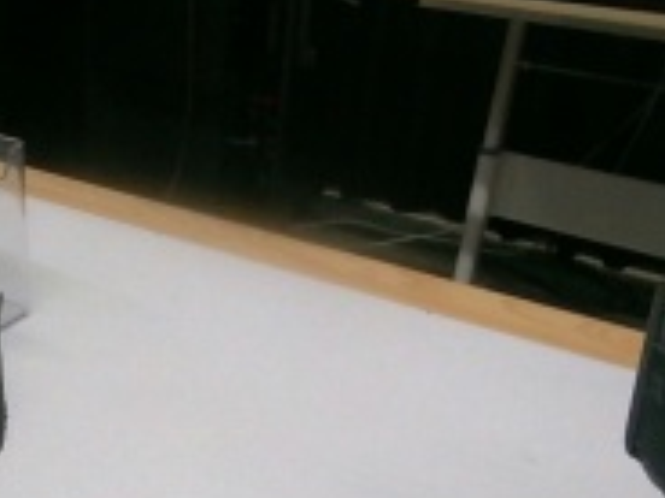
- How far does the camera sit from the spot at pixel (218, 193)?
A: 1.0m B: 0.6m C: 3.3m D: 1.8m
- D
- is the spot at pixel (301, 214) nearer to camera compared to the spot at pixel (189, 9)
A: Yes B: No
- B
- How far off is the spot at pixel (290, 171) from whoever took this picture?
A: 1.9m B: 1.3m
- A
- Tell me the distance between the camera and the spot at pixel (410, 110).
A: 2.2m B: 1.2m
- A
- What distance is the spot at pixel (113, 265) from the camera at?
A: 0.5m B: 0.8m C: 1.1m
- A
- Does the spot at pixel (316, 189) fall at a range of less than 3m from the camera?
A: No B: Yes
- B
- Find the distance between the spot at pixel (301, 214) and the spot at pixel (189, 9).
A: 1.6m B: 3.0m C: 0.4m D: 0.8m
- D
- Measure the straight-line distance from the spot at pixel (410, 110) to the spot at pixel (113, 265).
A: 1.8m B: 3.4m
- A
